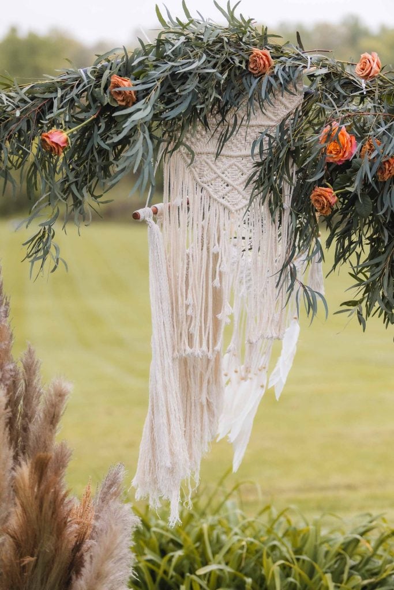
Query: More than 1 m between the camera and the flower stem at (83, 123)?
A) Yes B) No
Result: A)
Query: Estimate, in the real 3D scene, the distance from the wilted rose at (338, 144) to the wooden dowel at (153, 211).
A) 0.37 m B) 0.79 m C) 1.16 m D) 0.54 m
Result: A)
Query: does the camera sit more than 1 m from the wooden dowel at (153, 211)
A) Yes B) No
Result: A)
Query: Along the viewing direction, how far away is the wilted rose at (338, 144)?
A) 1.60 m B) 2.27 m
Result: A)
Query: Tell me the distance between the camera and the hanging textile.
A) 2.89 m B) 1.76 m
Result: B)
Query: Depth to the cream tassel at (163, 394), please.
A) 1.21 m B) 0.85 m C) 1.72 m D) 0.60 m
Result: C)
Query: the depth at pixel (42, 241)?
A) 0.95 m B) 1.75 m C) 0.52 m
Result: B)
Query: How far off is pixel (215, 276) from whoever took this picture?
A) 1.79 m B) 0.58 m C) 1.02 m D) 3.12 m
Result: A)
